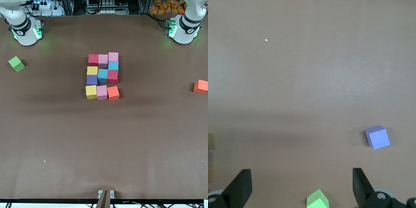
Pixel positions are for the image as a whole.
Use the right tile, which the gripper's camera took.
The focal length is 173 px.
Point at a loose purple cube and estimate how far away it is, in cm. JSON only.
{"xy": [377, 137], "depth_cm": 58.0}
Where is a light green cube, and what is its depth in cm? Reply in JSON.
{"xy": [317, 202], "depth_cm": 60.9}
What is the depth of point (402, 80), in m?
0.62
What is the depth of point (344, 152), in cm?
64.6
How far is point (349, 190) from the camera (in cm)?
65.8
